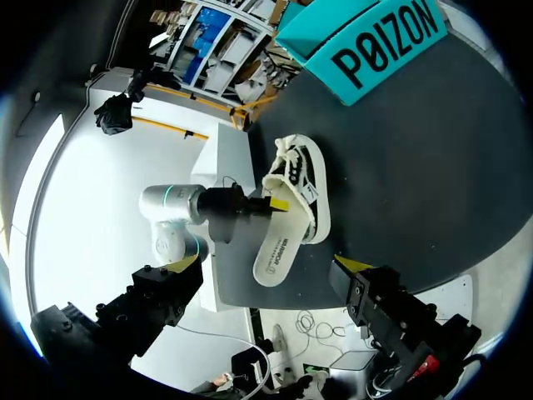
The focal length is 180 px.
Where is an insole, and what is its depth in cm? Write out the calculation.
Location: (287, 228)
Opposite edges: (267, 233), (300, 242)
Size in the image = sqrt((300 - 267)**2 + (242 - 233)**2) = 34 px
Real size ~ 6.4 cm
Depth = focal length * real size / size in the image = 180 * 6.4 / 34 = 33.9 cm
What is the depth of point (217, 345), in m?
1.224
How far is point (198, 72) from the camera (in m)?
1.711
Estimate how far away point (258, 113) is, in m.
2.157
